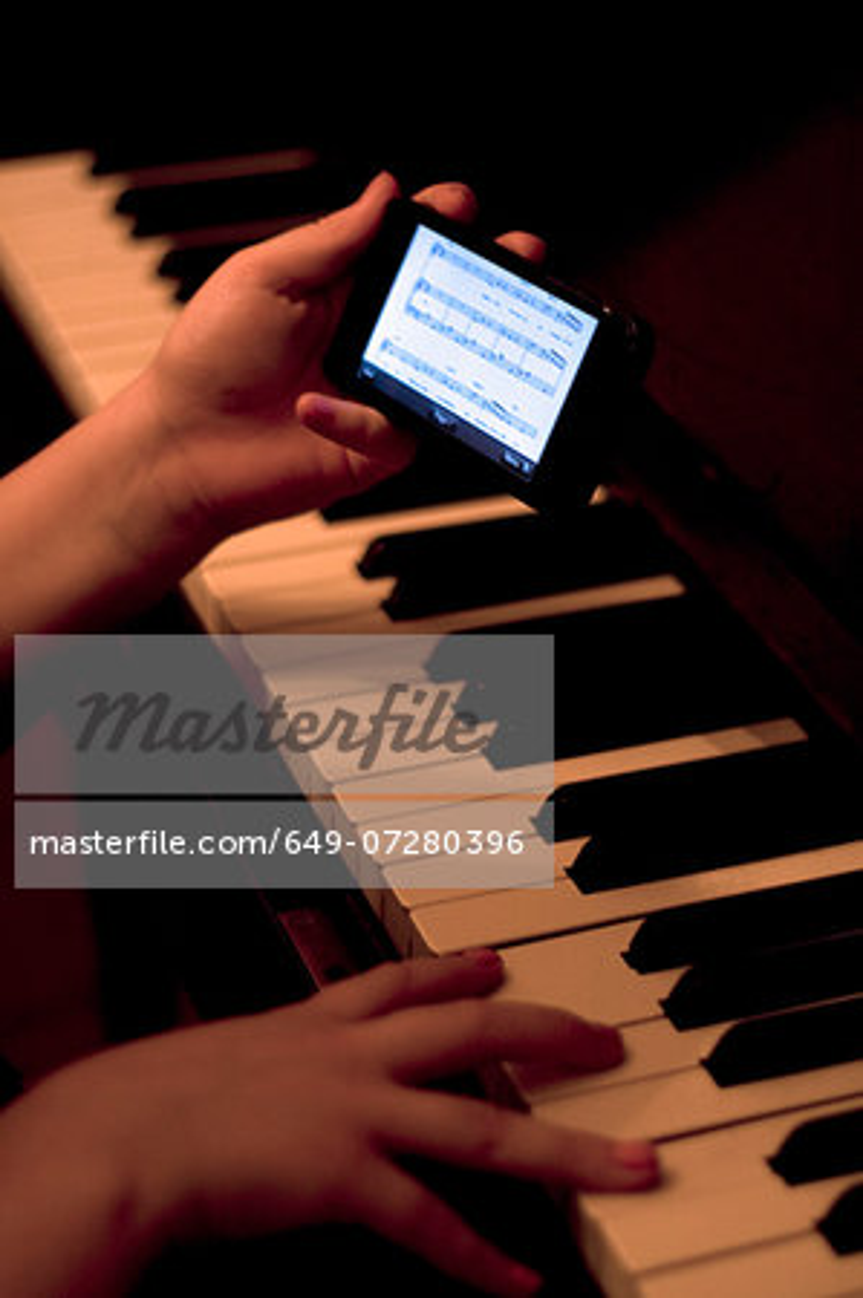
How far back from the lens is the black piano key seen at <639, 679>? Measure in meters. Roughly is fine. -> 0.74 meters
